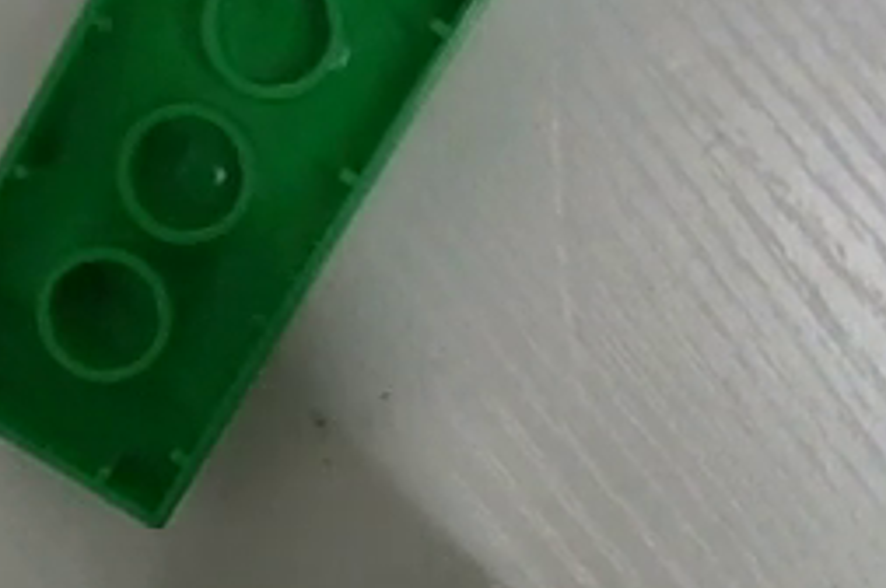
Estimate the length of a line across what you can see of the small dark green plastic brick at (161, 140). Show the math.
True span ≈ 3.1 cm
Opposite edges: (50, 73), (332, 243)
Span in pixels = √((332 - 50)² + (243 - 73)²) = 329 px
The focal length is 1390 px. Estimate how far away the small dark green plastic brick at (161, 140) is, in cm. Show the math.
Depth = focal length · true span / span in pixels = 1390 · 3.1 / 329 = 13.1 cm
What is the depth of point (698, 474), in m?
0.15
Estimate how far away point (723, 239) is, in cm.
14.3
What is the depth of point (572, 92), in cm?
14.0
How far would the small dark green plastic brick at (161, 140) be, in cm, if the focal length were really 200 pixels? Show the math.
Depth = focal length · true span / span in pixels = 200 · 3.1 / 329 = 1.9 cm
